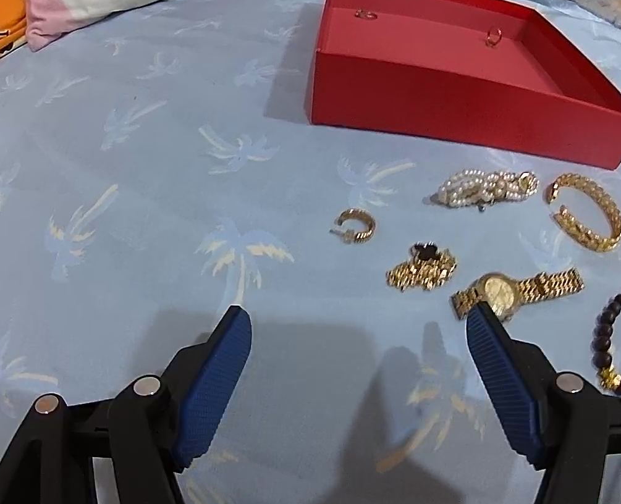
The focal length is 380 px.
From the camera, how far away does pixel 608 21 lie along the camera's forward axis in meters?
0.393

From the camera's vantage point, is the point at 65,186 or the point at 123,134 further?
the point at 123,134

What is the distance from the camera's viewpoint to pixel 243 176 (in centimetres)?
19.3

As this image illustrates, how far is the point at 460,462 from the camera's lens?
0.380 ft

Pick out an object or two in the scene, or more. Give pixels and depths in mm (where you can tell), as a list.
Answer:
- black-flower gold chain (421, 267)
- pearl bracelet (483, 189)
- gold watch (517, 294): 153 mm
- dark bead bracelet (613, 338)
- red open box (474, 109): 200 mm
- gold cuff (588, 214): 192 mm

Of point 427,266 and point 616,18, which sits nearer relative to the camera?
point 427,266

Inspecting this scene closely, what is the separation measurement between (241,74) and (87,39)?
0.693 ft

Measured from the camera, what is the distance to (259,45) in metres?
0.288

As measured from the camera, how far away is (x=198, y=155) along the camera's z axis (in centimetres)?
20.1

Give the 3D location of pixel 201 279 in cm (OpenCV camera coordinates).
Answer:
(-4.6, 1.2, 15.7)

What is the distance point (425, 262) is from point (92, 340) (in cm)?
14.8

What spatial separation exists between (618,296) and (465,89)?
0.148 m

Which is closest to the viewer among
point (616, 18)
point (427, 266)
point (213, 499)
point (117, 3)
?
point (213, 499)

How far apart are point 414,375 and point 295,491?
2.45 inches

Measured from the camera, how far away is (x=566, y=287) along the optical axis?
0.156 meters

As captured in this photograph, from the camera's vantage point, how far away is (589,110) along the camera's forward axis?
18.3 centimetres

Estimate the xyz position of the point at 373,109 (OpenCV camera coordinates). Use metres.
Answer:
(0.036, -0.083, 0.210)

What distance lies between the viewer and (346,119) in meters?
0.217
